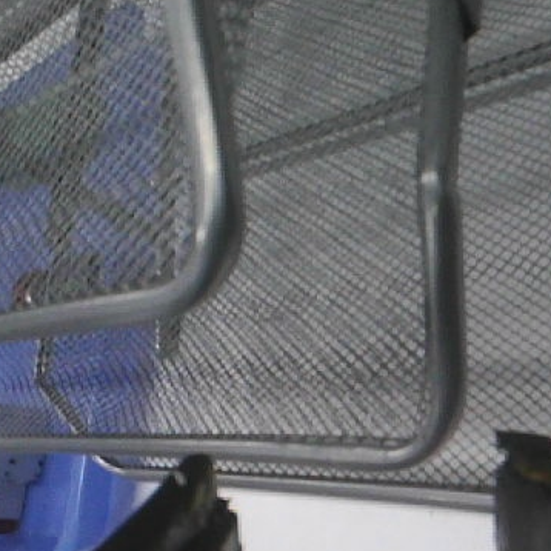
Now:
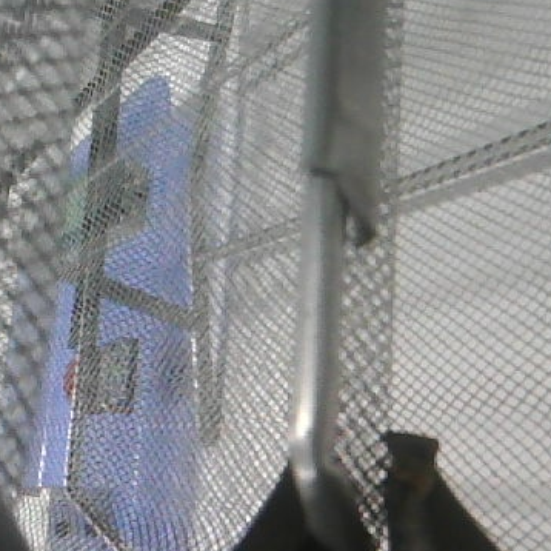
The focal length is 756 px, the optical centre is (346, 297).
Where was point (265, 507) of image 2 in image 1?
on the gripper
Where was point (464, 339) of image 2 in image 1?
hidden
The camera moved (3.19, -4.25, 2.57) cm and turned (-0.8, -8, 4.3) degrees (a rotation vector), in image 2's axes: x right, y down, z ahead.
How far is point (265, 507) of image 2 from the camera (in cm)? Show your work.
Same point in image 1: it moves with the camera, so can't triangulate
Depth ≈ 9.5 cm
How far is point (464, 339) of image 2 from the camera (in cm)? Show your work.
Same point in image 1: hidden, so can't triangulate
Depth ≈ 25.0 cm
